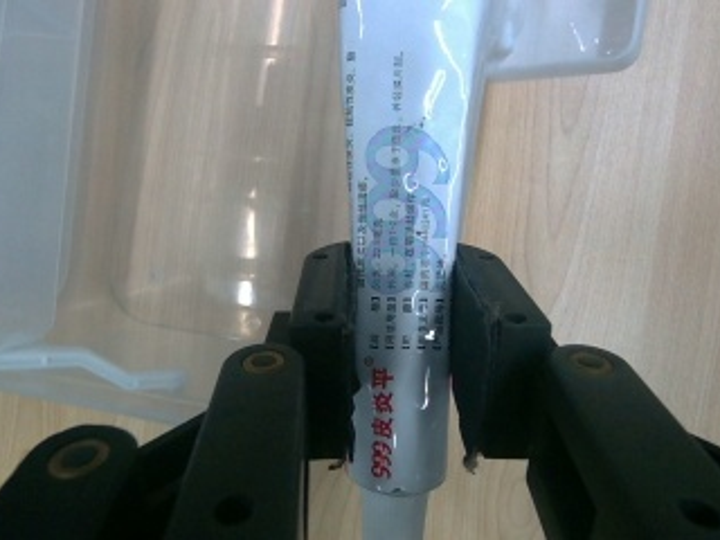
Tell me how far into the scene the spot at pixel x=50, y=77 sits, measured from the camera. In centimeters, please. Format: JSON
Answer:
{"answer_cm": 26.5}
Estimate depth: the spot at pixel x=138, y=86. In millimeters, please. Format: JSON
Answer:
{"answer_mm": 264}
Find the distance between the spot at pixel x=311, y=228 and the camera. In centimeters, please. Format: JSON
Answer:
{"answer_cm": 25.4}
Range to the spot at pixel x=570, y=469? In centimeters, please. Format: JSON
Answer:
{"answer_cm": 6.5}
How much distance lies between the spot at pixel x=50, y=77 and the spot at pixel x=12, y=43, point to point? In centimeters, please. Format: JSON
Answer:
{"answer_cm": 2.5}
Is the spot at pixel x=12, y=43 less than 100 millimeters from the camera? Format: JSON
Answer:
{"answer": false}
